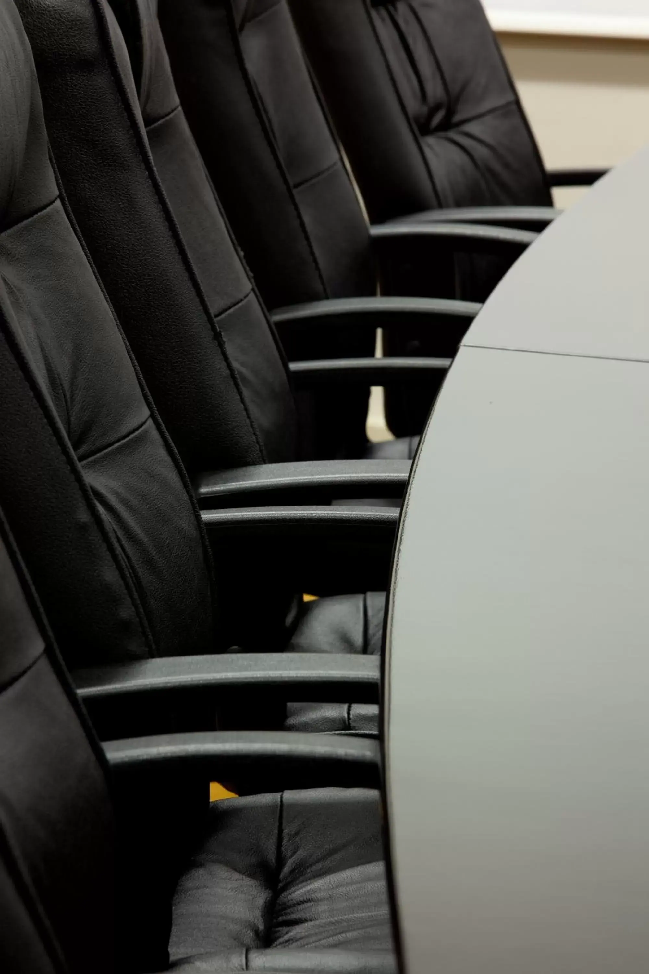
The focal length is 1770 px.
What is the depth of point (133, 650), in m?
1.899
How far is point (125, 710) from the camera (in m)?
1.881
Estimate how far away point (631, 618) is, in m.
1.646
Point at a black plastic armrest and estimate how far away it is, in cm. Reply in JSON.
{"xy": [238, 676], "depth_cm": 181.9}
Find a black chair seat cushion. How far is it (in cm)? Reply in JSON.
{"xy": [284, 880], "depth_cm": 198.3}
